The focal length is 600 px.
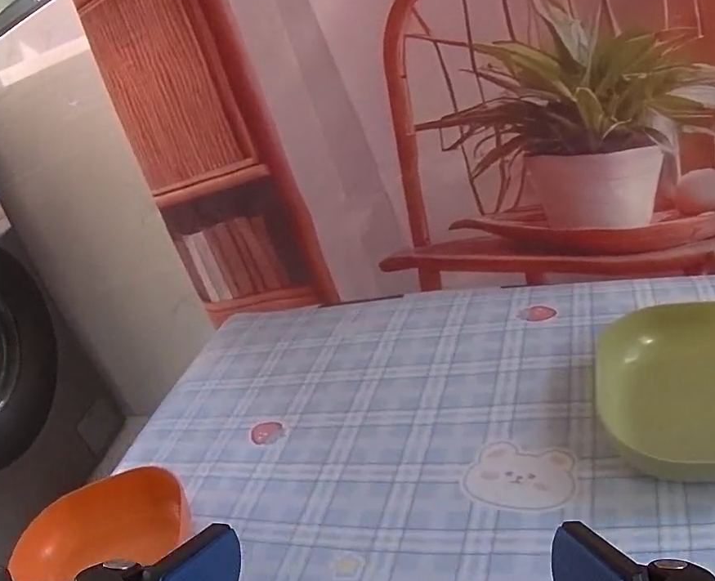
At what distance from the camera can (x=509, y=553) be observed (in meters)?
0.286

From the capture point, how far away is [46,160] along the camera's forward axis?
1180 mm

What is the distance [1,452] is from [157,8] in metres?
0.963

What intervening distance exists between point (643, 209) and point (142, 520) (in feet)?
1.797

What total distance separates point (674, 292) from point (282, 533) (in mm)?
350

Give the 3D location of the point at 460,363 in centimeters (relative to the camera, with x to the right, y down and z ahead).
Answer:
(7.6, 5.3, 44.6)

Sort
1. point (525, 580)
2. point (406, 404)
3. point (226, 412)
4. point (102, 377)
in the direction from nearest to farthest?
point (525, 580) < point (406, 404) < point (226, 412) < point (102, 377)

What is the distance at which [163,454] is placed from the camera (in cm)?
45.6

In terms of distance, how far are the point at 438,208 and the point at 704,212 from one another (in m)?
0.292

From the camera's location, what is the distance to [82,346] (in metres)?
1.425

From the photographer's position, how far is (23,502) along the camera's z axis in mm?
1145

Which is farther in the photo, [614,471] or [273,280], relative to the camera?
[273,280]

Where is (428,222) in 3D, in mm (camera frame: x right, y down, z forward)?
(79, -77, 684)

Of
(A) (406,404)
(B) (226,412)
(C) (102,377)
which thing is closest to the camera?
(A) (406,404)

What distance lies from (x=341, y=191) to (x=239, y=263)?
17.5 centimetres

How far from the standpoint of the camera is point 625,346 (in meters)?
0.369

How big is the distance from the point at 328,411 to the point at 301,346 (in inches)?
4.23

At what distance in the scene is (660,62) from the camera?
1.667 ft

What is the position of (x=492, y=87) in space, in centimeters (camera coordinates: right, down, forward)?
(13.0, -20.6, 57.6)

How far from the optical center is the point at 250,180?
27.66 inches

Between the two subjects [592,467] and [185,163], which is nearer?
[592,467]

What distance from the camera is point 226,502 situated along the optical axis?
15.20 inches
